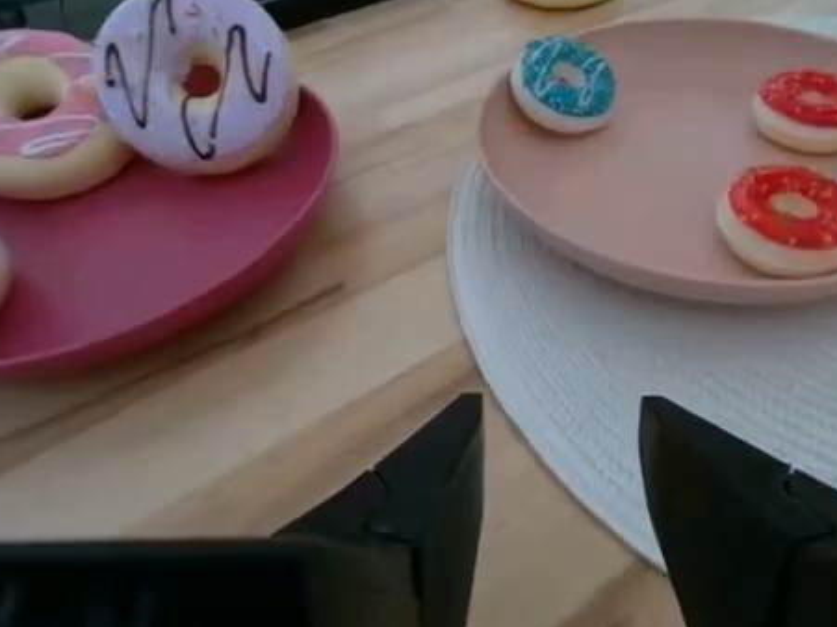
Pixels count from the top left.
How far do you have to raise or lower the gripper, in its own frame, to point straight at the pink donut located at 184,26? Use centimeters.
up by 9 centimeters

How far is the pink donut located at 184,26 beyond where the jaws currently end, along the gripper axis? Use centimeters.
19 centimeters

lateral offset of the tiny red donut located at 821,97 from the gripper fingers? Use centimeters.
right by 13 centimeters

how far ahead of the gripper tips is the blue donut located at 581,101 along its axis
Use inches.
7 inches

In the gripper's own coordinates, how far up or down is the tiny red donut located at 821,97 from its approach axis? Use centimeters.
up by 6 centimeters

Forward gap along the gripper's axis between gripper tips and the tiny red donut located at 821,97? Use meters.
0.19 meters

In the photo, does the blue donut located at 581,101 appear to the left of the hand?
no

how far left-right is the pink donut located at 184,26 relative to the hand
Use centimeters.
left by 15 centimeters

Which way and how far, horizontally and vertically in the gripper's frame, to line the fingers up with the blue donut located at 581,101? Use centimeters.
right by 2 centimeters, up by 6 centimeters

